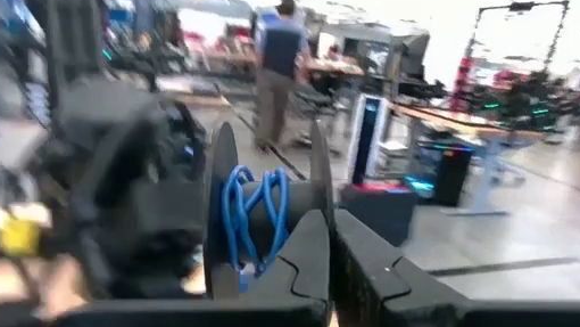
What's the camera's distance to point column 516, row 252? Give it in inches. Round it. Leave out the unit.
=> 97
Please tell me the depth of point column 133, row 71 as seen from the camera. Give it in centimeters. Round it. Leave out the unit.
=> 206
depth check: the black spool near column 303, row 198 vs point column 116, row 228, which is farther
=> point column 116, row 228
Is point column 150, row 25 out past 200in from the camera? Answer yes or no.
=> no
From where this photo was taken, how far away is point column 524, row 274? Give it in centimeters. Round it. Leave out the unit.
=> 220
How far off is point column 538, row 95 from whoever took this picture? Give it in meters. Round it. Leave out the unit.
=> 2.90
